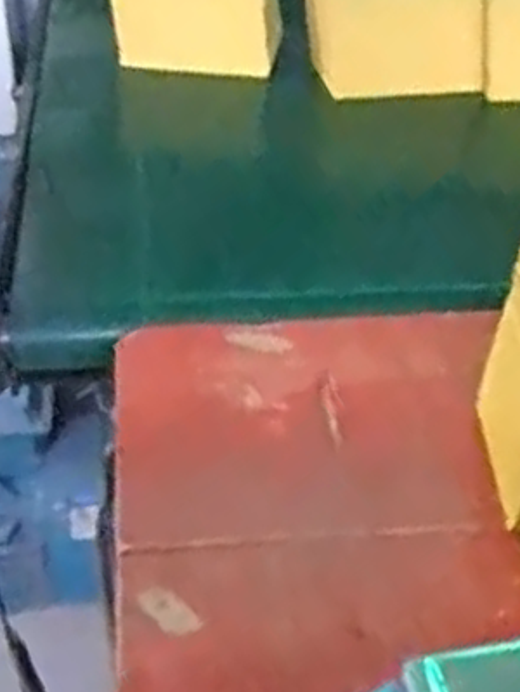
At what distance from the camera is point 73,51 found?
1.213 m

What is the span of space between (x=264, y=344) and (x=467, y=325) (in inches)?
6.01

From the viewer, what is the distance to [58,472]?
4.415 feet

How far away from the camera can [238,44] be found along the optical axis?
1.198 meters

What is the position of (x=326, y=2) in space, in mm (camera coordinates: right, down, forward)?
(68, -348, 1159)

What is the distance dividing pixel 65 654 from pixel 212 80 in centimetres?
70.9

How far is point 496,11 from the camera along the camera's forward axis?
3.709 ft

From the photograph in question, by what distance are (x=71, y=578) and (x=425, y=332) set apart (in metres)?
0.704

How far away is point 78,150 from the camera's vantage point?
1.247 metres

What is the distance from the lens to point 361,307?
0.889 metres

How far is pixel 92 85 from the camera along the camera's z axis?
1221 mm

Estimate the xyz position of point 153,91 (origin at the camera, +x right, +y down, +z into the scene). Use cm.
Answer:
(-11.3, -27.0, 121.7)

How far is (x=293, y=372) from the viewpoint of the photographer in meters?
0.787

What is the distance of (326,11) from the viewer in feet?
3.800

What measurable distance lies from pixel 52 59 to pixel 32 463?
1.503ft

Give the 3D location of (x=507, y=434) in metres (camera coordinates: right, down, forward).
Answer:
(0.150, 0.053, 0.700)
